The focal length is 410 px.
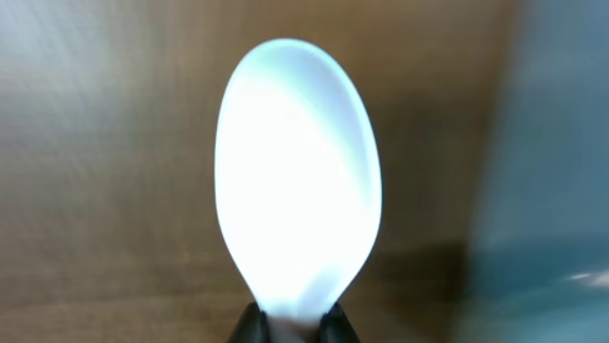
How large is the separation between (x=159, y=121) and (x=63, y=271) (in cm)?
6.8

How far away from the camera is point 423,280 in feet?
0.525

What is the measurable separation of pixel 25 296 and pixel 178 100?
96 millimetres

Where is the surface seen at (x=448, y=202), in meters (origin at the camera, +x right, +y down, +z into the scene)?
(0.053, 0.011, 0.151)

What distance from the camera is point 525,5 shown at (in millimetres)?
132

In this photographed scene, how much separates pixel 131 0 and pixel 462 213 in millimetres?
133

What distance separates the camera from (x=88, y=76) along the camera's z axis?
0.128 meters

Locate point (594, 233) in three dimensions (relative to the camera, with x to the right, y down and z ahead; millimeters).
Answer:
(113, 24, 160)

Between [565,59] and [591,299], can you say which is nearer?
[565,59]

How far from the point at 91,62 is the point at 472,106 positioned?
0.125 meters

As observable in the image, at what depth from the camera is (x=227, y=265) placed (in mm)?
152

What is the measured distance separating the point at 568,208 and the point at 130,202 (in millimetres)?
161

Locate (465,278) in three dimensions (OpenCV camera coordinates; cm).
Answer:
(6.4, 4.2, 16.1)

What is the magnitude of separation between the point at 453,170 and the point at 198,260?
0.098 metres

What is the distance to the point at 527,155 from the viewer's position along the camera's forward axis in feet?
0.484

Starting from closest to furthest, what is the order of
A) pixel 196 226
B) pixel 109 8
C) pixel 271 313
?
pixel 271 313 < pixel 109 8 < pixel 196 226

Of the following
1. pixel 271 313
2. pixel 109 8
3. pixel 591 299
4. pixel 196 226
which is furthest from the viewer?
pixel 591 299

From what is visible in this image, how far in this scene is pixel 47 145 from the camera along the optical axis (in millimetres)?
133

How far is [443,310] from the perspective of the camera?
0.165m

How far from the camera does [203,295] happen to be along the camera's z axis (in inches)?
6.09

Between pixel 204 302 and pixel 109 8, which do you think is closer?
pixel 109 8

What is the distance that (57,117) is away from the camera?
0.131 m

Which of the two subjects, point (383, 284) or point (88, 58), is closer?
point (88, 58)
